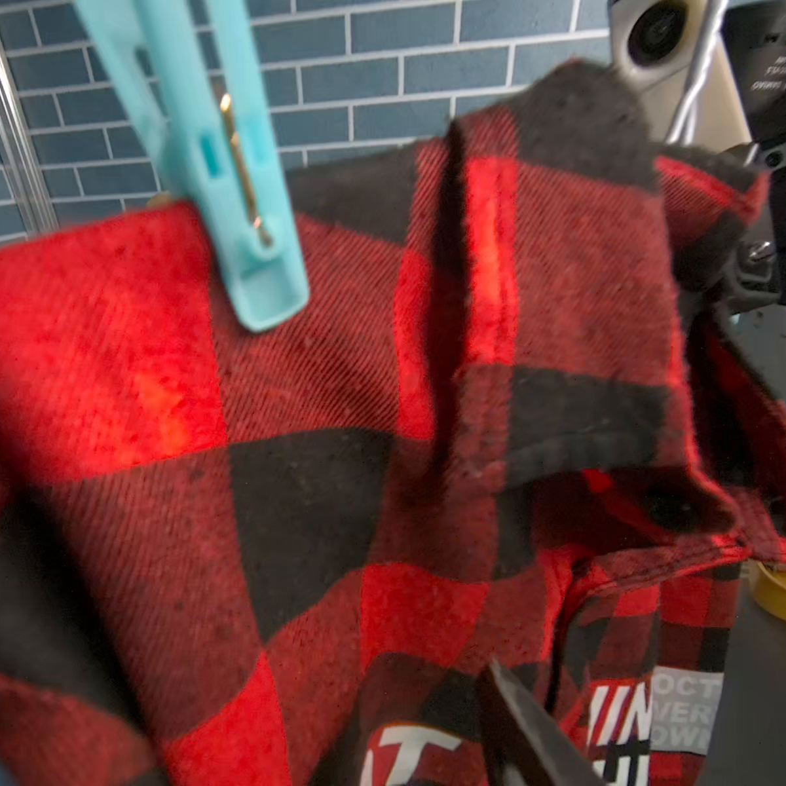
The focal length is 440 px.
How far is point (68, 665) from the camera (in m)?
0.062
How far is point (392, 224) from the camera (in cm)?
8.5
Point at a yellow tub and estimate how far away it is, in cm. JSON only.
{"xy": [781, 593], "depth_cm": 66.0}
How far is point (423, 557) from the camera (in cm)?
10.8
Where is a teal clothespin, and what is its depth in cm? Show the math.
Pixel: (213, 151)
Edge pixels: (156, 172), (270, 118)
Size in pixels = √((270 - 156)² + (172 - 118)²) = 126 px
Real size ≈ 1.9 cm
Depth = focal length · real size / size in pixels = 440 · 1.9 / 126 = 6.6 cm
